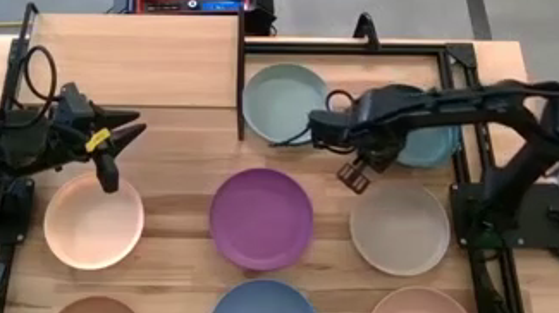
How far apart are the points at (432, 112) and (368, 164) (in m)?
0.253
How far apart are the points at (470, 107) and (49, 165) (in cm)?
57.9
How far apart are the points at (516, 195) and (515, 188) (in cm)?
2.3
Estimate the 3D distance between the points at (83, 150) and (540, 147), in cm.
61.5
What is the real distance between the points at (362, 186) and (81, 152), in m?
0.482
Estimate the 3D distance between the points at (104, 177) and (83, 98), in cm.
11.3
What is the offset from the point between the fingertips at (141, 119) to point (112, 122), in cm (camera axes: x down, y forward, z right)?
0.5, -0.7, -4.4
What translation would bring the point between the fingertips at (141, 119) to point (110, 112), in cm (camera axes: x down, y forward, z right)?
-1.0, -1.9, -4.4
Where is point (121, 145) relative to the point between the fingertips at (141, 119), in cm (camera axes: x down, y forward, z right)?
4.0, -2.2, -2.8
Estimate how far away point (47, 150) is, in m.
0.763
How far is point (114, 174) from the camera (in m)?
0.756
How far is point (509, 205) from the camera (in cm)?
89.1
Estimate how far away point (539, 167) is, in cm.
78.5
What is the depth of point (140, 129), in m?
0.841
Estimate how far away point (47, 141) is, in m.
0.765
